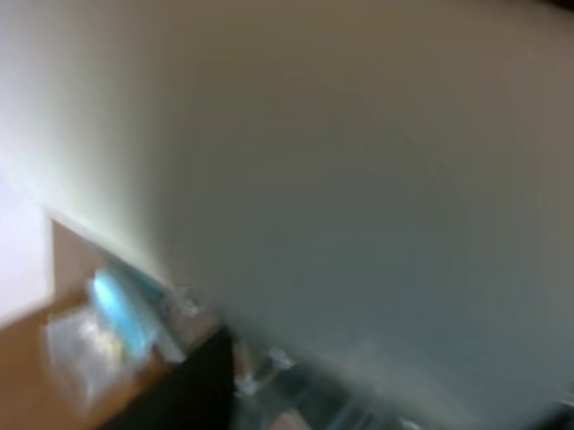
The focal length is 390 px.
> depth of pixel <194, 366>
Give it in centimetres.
7
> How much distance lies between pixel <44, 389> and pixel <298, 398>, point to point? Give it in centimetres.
113
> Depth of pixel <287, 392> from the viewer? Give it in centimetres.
26
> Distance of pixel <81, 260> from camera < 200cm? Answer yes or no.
Yes
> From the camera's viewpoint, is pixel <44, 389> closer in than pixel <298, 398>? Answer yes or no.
No
